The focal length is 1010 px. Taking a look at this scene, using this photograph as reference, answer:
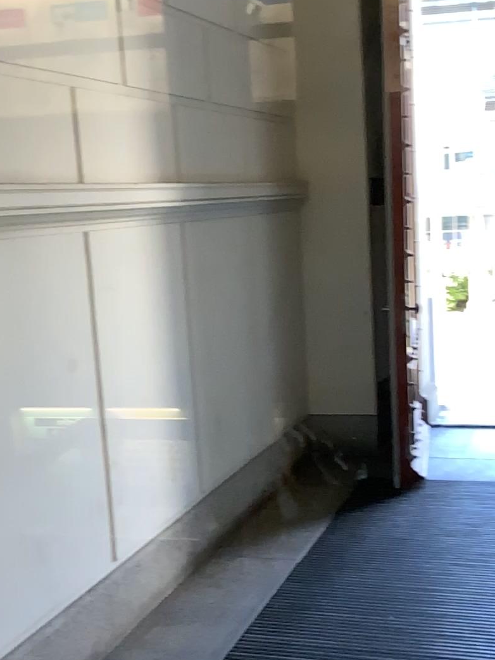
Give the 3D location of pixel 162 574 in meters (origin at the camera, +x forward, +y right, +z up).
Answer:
(4.49, -0.38, -1.08)

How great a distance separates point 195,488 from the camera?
4.86m

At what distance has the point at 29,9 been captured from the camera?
3595mm

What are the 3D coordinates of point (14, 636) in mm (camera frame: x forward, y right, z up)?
(3557, -806, -1064)

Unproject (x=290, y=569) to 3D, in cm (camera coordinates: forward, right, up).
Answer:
(475, 20, -113)

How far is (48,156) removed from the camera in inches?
147

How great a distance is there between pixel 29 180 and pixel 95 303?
0.61 meters

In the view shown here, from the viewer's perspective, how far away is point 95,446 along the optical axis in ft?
13.3

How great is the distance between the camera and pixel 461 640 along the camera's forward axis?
12.7ft

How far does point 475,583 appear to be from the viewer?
174 inches

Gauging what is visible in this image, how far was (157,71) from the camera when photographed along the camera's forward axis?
177 inches

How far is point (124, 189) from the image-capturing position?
427 centimetres

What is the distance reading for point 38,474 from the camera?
12.0 feet
